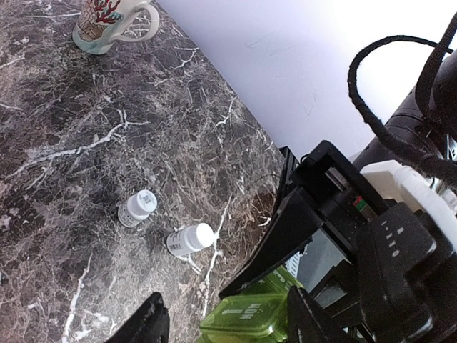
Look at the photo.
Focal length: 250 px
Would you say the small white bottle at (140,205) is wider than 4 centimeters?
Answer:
no
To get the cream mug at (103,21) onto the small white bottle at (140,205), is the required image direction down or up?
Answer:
down
